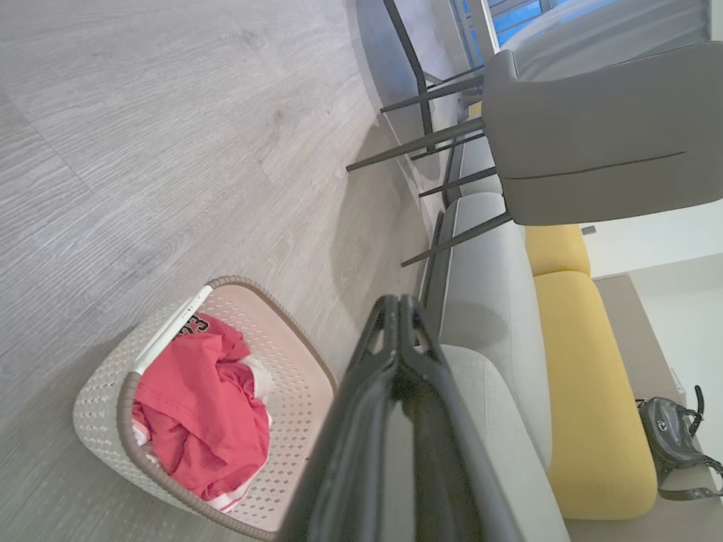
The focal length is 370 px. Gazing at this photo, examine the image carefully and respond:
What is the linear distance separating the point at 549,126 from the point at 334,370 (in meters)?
0.770

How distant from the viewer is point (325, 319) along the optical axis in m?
0.843

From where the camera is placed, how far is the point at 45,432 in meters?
0.406

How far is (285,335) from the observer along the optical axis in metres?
0.547

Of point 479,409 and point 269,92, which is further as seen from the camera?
point 269,92

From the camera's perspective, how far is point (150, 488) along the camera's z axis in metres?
0.403

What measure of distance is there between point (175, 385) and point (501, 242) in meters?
1.240

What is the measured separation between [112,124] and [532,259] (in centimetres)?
209.2

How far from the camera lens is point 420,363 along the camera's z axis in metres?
0.090

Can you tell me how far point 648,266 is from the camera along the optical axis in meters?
2.031

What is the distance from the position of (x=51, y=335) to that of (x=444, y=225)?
1.471 meters

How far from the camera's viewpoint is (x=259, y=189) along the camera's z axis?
0.748 m

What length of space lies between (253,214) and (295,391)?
13.30 inches

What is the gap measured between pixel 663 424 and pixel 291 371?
1.685 meters

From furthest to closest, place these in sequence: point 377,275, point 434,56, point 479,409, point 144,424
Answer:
point 434,56, point 377,275, point 479,409, point 144,424

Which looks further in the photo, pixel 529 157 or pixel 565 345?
pixel 565 345

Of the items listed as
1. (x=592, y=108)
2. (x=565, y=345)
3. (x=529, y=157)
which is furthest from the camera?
(x=565, y=345)

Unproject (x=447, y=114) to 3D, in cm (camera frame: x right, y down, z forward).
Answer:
(48.4, -89.3, 200.1)

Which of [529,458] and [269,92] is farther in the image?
[269,92]

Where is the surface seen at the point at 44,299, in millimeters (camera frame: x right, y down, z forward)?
(-343, 30, 430)

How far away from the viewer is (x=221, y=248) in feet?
2.110

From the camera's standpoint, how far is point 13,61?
442mm

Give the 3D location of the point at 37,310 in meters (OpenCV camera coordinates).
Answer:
(-0.345, 0.042, 0.422)
